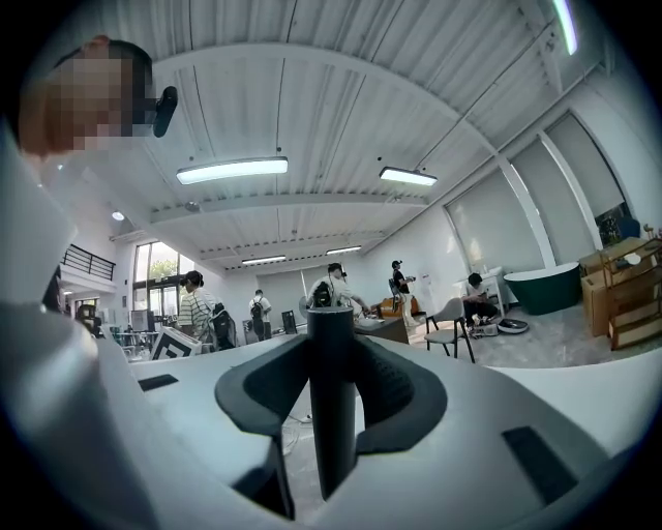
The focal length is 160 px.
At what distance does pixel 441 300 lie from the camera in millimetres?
3480

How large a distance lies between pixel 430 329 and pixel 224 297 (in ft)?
19.955

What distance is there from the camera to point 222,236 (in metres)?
3.108

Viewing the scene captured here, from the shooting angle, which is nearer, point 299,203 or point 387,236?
point 299,203

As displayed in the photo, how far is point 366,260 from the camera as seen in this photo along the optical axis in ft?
21.324

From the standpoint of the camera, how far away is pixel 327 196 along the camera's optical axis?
259.1 cm

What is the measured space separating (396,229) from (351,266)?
6.449 feet

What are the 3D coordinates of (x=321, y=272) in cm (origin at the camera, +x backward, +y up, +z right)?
(-549.2, -46.3, -35.0)

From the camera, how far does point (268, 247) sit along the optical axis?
162.04 inches

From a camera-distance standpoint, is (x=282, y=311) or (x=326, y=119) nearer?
(x=326, y=119)

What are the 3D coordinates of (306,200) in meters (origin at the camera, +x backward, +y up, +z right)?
(-2.453, 0.970, -0.398)

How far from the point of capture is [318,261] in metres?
5.395

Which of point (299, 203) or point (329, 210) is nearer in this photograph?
point (299, 203)

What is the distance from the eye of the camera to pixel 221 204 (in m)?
2.041

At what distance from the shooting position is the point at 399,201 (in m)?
3.088

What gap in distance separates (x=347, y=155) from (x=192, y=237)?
3.461 meters

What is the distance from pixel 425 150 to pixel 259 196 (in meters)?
2.719
